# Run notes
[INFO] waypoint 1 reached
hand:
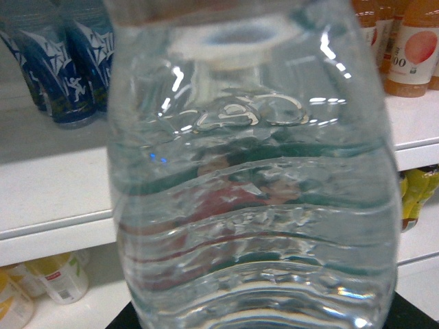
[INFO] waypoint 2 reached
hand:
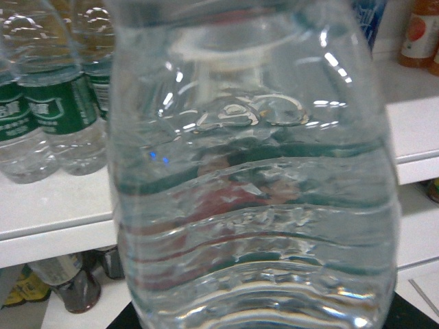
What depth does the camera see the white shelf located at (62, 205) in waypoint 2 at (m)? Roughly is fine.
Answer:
0.30 meters
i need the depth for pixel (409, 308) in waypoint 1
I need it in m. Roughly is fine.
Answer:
0.06 meters
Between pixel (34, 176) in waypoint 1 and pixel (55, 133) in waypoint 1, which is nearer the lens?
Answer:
Pixel (34, 176) in waypoint 1
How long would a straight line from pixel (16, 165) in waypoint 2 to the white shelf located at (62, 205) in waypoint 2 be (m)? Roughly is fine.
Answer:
0.08 meters
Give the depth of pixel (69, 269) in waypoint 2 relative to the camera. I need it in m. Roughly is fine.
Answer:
0.44 meters
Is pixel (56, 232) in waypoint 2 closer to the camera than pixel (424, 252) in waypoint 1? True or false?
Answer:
True
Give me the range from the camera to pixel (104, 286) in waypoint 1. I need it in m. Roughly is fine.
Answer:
0.55 meters
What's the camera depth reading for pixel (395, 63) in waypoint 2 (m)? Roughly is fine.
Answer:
0.63 meters
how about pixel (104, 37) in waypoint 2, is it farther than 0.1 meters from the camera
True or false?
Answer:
True
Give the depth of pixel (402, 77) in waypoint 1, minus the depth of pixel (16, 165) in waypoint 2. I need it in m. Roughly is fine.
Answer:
0.12 meters
